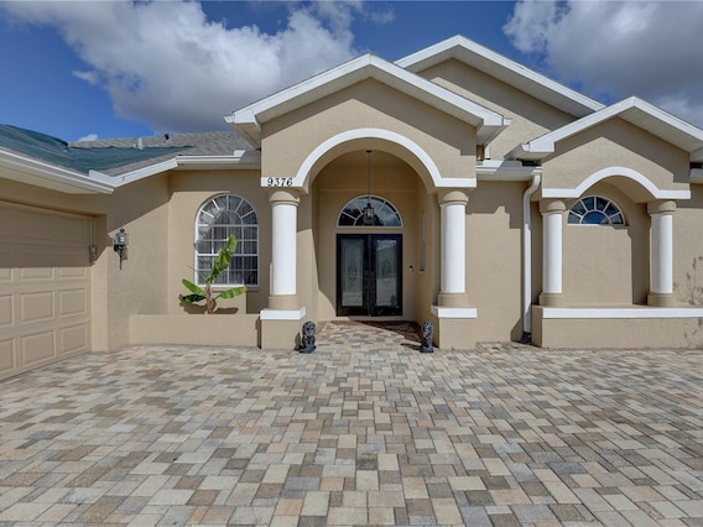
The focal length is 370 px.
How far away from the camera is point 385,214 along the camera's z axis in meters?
10.6

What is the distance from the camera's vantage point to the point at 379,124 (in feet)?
24.1

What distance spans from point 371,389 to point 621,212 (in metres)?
7.30

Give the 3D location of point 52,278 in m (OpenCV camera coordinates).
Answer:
(-5.06, 0.26, 6.49)

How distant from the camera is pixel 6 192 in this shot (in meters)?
5.52

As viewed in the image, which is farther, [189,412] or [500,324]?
[500,324]

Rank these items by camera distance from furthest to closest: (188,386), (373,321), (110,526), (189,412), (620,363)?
(373,321) → (620,363) → (188,386) → (189,412) → (110,526)

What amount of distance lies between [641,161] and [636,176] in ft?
1.14

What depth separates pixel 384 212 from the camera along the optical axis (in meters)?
10.6

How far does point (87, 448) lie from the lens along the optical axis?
374 centimetres

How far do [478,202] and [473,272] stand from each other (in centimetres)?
159

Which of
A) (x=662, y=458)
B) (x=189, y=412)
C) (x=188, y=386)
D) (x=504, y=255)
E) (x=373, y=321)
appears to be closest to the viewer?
(x=662, y=458)

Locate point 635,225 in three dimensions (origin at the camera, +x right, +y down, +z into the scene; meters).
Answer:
(6.53, -0.87, 8.18)

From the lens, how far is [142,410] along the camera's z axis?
4.64m

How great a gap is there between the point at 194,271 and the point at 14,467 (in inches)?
238

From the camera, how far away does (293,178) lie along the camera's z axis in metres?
7.41

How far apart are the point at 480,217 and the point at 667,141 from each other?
4.20 m

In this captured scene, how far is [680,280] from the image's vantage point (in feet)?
26.9

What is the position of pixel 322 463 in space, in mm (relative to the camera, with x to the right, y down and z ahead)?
(-261, 1833, 3396)

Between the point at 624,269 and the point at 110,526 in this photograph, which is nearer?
the point at 110,526

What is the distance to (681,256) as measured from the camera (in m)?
8.21

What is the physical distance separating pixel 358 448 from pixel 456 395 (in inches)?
75.3

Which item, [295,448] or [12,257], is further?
[12,257]
